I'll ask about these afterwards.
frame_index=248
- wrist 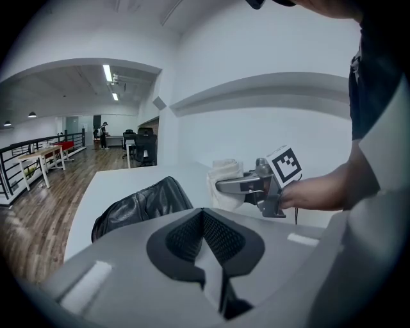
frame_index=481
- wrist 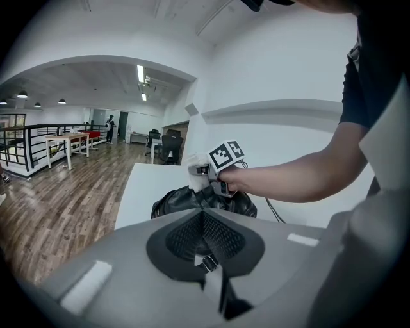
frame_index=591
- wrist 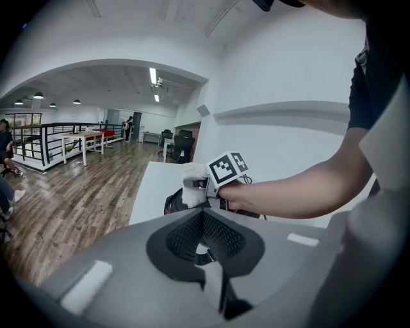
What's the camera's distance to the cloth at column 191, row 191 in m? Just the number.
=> 0.307
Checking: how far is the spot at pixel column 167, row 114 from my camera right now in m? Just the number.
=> 5.402
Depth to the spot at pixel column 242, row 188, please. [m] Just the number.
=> 0.209
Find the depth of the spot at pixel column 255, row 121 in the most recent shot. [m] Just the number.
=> 0.974
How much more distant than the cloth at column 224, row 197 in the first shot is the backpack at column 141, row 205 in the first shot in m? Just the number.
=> 0.062
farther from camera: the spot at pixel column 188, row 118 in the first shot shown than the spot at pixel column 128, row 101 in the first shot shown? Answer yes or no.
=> No
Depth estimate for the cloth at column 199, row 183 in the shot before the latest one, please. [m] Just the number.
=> 0.359
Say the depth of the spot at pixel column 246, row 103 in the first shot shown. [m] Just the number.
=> 0.659
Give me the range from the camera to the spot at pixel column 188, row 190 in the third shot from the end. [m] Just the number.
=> 0.546
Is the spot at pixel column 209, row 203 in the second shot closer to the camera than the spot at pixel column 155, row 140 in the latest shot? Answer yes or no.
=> Yes
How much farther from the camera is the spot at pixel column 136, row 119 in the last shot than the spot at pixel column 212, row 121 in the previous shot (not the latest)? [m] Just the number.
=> 3.264
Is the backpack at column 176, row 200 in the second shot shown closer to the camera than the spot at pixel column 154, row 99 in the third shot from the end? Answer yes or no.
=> Yes
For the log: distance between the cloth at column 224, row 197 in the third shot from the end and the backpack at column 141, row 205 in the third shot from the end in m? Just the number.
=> 0.279
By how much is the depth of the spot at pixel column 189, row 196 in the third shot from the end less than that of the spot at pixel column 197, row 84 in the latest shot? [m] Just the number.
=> 2.399
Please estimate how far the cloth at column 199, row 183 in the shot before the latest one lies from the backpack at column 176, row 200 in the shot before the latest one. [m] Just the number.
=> 0.112
